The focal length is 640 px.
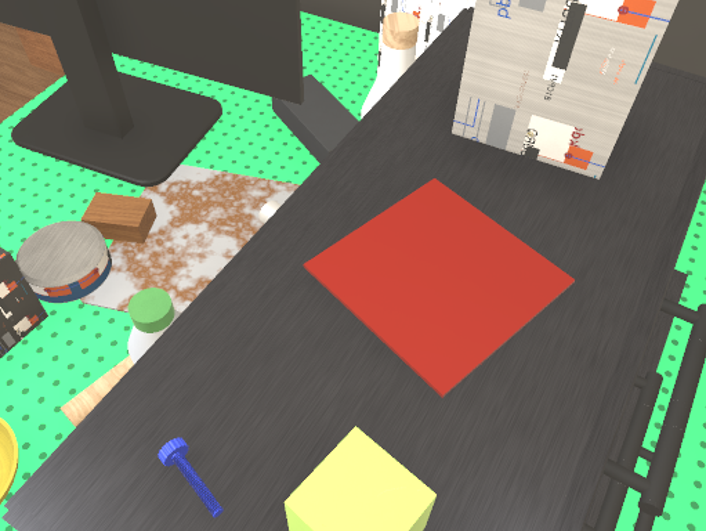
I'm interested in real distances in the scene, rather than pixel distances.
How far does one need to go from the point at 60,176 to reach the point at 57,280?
0.637 feet

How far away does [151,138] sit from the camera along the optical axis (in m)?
0.762

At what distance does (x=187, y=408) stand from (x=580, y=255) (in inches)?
8.66

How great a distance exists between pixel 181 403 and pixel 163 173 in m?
0.488

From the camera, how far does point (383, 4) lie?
0.702 m

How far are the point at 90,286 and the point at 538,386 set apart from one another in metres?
0.471

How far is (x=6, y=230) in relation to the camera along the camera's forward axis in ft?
2.240

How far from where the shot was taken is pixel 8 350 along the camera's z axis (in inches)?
23.16

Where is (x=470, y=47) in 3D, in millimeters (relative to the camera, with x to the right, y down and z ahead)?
(66, -123, 360)

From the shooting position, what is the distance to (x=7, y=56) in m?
2.440

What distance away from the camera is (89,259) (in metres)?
0.612

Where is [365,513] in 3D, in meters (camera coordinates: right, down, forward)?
(0.004, 0.086, 0.223)

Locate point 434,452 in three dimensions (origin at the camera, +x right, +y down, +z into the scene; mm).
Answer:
(35, 81, 278)

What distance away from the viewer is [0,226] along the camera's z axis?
68.6cm

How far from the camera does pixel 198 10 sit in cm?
60.8

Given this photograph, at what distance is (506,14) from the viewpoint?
33.7cm

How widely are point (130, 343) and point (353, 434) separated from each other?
0.918ft
